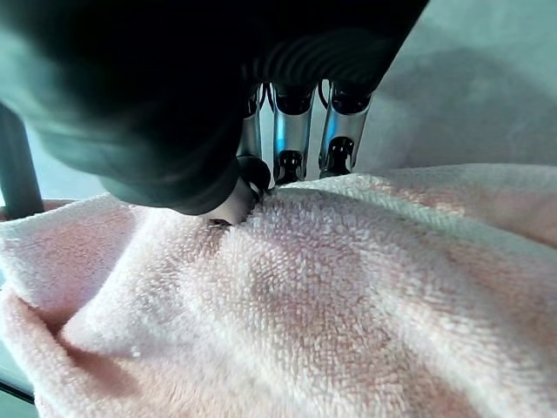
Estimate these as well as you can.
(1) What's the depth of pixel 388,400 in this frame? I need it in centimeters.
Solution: 8.8
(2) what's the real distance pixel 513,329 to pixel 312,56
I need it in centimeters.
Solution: 11.2
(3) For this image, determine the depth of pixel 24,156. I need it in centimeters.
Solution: 16.0
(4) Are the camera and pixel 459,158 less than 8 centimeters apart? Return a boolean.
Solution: False
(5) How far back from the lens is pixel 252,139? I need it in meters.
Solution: 0.115
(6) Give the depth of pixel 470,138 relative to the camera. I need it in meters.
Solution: 0.146
